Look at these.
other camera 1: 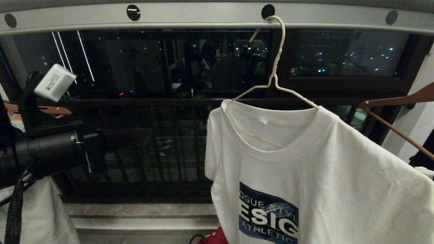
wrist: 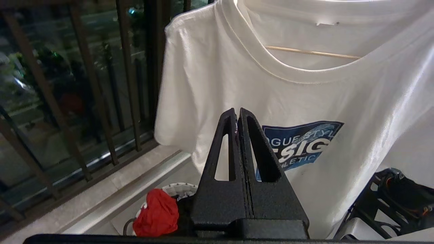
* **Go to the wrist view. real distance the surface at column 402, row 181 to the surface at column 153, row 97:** 94.0 cm
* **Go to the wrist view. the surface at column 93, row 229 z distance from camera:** 105.7 cm
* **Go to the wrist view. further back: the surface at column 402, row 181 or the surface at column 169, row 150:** The surface at column 169, row 150
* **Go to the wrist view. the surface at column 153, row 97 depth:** 103.4 cm
